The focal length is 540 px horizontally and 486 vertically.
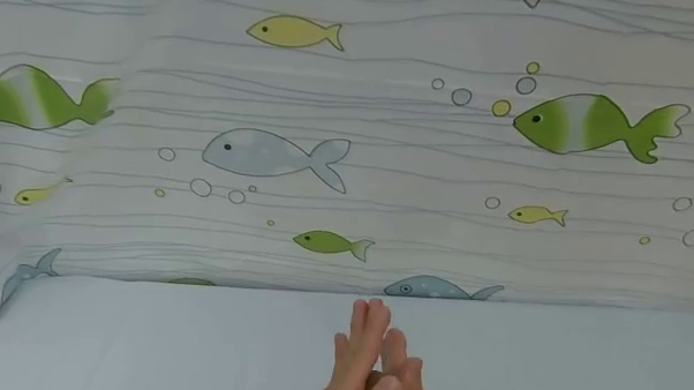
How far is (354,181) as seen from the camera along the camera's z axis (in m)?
0.647

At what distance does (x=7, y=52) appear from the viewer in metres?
0.543

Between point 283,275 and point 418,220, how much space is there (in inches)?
8.06

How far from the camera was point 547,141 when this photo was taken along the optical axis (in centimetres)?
60.0

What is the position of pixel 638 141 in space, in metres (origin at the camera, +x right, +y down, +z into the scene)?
(0.309, -0.060, 0.603)

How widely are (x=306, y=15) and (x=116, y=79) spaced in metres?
0.203

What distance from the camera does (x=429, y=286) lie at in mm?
721

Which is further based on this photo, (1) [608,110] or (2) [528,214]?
(2) [528,214]

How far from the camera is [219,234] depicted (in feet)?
2.283

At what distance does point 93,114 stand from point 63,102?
0.029 meters

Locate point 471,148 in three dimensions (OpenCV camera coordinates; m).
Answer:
(0.136, -0.054, 0.612)

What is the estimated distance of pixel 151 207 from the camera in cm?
67.5

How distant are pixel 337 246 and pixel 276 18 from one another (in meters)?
0.299

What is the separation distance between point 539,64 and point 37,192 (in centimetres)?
55.7

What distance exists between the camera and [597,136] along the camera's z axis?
1.966 feet

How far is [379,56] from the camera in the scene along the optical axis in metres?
0.567

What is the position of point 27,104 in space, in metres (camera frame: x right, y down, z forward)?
(-0.328, -0.101, 0.572)

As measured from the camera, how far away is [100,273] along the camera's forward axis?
72.5 cm

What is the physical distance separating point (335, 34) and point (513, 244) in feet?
1.132
